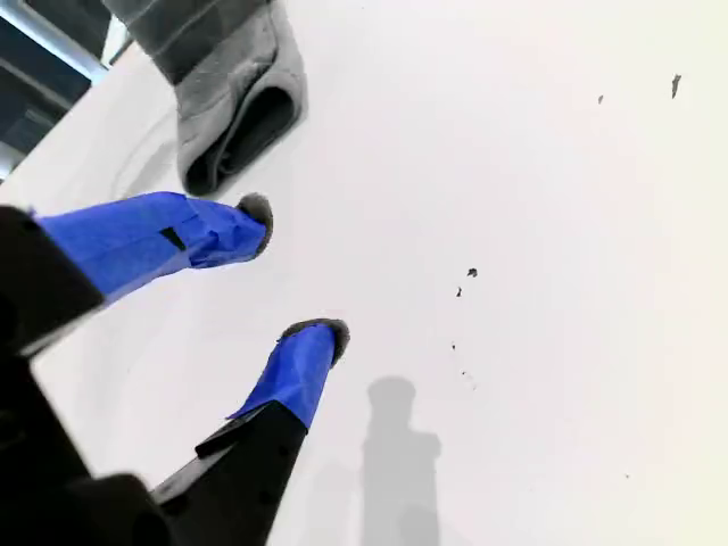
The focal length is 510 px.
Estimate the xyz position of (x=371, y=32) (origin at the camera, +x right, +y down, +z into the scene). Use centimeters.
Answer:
(0.1, -10.8, 23.2)

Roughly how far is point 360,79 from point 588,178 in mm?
115

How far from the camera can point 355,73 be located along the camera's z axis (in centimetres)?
22.7

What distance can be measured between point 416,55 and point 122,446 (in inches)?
8.02

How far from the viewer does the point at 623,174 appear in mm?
143

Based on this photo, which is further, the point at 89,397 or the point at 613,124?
the point at 89,397

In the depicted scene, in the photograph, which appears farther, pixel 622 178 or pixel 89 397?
pixel 89 397

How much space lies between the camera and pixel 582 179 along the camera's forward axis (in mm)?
150

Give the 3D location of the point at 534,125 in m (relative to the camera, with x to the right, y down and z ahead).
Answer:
(0.053, -0.047, 0.166)

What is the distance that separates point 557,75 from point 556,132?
2.1cm

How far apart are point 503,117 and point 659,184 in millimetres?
56

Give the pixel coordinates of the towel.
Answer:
(234, 79)

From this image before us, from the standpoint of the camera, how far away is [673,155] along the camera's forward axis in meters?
0.14

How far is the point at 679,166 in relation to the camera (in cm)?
13.6

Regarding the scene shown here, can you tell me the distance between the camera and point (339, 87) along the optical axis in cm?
22.8

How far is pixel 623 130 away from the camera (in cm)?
14.8

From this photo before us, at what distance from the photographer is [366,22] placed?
0.24 meters
